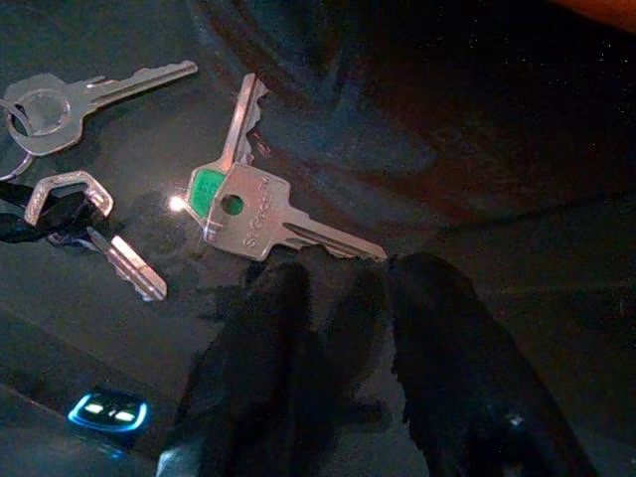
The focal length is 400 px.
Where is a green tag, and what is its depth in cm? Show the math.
Position in the image: (209, 181)
Endpoints: (194, 210), (212, 171)
Apparent size = √((212 - 194)² + (210 - 171)²) = 43 px
Physical size ≈ 1.3 cm
Depth = focal length × physical size / apparent size = 400 × 1.3 / 43 = 12.1 cm
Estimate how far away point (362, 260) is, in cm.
13.1
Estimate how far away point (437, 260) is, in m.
0.10
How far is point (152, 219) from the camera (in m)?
0.12
